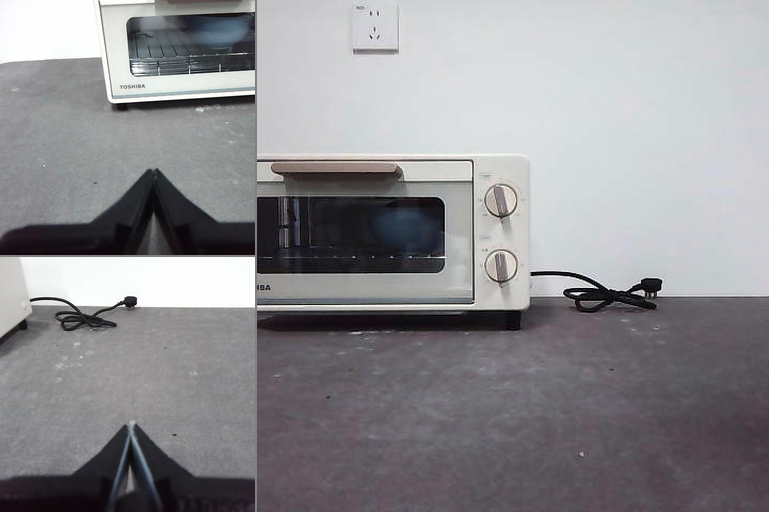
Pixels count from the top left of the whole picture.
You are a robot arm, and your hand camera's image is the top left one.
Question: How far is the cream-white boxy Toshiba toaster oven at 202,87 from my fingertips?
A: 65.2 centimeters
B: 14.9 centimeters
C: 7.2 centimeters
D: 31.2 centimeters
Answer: D

